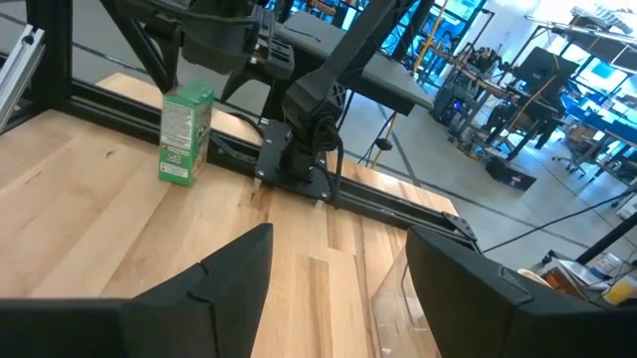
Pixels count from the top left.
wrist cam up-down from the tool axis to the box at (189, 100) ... Up by 1.1 centimeters
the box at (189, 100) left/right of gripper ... Left
